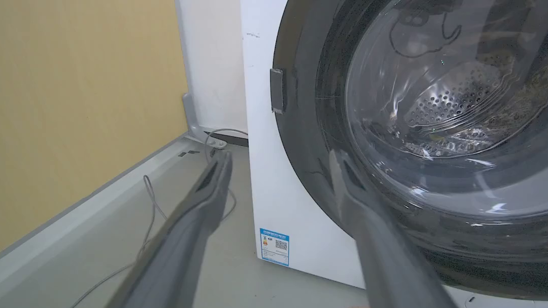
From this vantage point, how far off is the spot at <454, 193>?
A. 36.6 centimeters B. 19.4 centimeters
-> A
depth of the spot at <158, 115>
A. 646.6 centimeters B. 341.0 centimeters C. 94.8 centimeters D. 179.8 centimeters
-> C
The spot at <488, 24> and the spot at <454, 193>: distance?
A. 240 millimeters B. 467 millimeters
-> A
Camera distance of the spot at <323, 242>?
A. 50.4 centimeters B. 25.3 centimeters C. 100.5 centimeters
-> A
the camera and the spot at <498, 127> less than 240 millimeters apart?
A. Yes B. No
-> B
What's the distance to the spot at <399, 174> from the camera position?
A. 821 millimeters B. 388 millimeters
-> B
